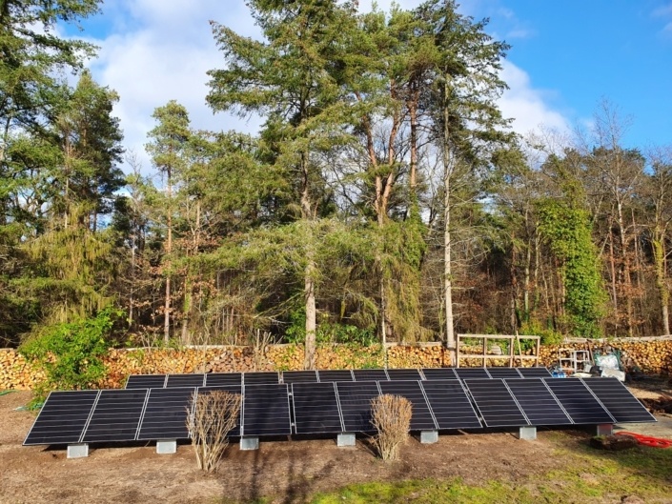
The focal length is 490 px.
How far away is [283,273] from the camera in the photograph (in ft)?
45.0

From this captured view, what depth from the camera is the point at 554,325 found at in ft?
63.8

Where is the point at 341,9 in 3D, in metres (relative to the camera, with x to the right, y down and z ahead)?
(0.17, -7.08, 14.14)

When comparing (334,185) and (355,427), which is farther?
(334,185)

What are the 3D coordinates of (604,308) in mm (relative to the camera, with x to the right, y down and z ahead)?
(10193, 2133, 18422)

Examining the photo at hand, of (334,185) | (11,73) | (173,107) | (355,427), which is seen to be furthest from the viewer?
(173,107)

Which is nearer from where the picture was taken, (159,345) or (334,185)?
(159,345)

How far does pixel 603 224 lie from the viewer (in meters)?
26.5

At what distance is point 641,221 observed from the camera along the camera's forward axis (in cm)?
2650

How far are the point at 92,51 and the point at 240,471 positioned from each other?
38.7 ft

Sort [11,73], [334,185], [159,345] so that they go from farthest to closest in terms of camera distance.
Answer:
[334,185], [159,345], [11,73]

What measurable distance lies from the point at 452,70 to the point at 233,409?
15.4m

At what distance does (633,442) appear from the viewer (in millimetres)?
8094

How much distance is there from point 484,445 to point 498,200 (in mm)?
15722

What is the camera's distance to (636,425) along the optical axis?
32.3 ft

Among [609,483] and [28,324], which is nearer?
[609,483]

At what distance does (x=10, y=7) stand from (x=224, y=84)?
568cm

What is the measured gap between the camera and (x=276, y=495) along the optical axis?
19.7 feet

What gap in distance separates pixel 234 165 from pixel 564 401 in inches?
381

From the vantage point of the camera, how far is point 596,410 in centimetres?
885

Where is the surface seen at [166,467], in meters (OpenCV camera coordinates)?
(-2.50, 3.18, 7.17)

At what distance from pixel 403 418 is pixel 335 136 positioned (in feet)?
26.5

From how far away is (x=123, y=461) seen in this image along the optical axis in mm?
7449
